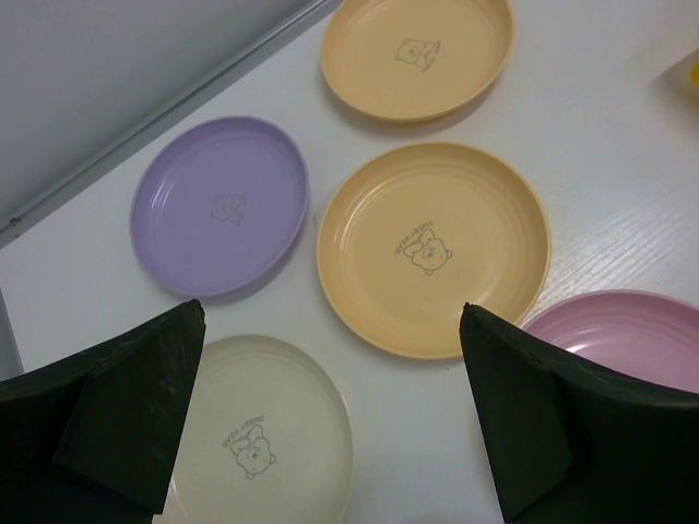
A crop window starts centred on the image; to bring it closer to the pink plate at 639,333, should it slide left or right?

Right.

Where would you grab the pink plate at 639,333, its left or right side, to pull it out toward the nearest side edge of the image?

Right.

